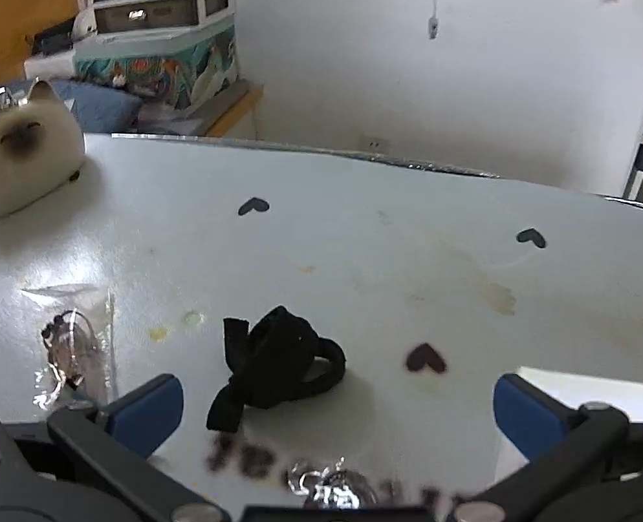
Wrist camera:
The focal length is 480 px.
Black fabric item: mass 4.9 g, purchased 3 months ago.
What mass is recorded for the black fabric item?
4.9 g
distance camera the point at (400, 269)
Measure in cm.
37.9
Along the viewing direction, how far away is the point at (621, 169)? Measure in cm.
116.6
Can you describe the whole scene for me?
I'm looking over a pale, shiny table with a few stains, dark heart shapes, a black fabric bow or band, a clear bag and something shiny near the bottom edge. A cream-coloured object with a cat-like face sits at the left, and my two blue-padded fingers reach in from the lower corners. Behind the table there are storage containers on the left and a plain white wall.
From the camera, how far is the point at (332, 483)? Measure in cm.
24.6
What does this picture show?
It shows a pale tabletop with a black fabric bow or band, a small clear plastic bag and dark heart shapes on it, seen between the blue-padded fingers of a gripper.
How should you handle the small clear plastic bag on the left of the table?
Pinch it gently by a loose edge of the plastic so what's inside isn't crushed.
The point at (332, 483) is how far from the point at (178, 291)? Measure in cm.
19.6
